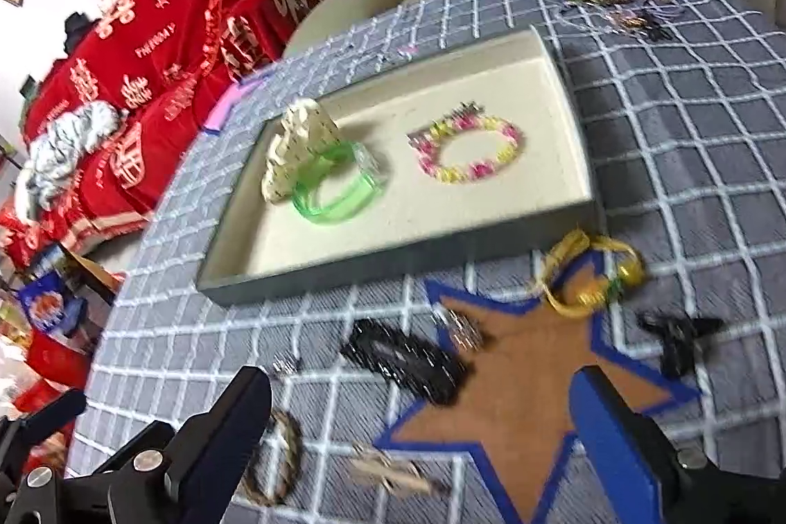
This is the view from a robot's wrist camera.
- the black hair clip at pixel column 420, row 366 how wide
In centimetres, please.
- Approximately 2.7 centimetres
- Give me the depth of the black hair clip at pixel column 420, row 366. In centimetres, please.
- Approximately 22.1 centimetres
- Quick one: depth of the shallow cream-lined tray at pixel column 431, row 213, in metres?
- Approximately 0.283 metres
